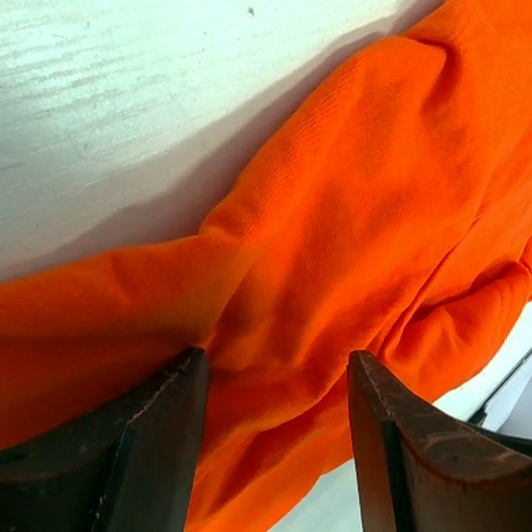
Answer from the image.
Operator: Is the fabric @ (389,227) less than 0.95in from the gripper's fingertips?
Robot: No.
